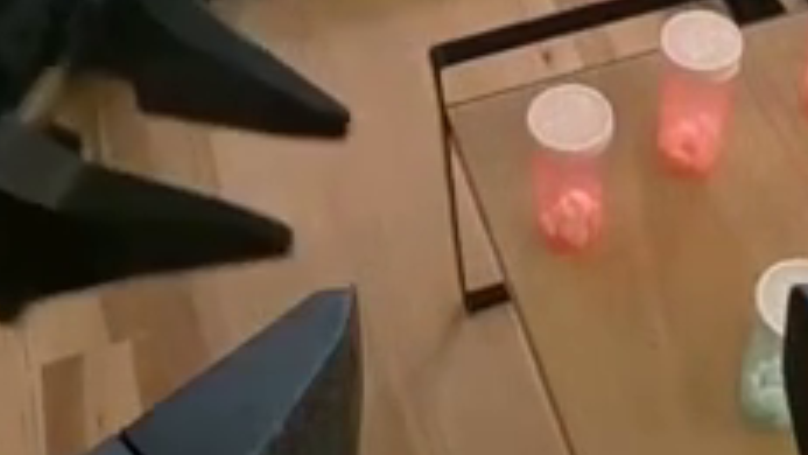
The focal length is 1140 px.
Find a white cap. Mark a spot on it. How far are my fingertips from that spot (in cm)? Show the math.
Where the fingertips would meet: at (594, 332), depth: about 10.9 cm
White cap: at (575, 120), depth: about 37.4 cm
Forward = object depth - fingertip depth = 37.4 - 10.9 = 26.5 cm
Right of the fingertips: about 2.0 cm
Down from the fingertips: about -2.4 cm
Distance = sqrt(forward^2 + right^2 + down^2) = sqrt(26.5^2 + 2.0^2 + (-2.4)^2) = 26.7 cm
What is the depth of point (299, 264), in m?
0.572
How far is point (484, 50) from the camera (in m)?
0.424
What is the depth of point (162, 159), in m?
0.617
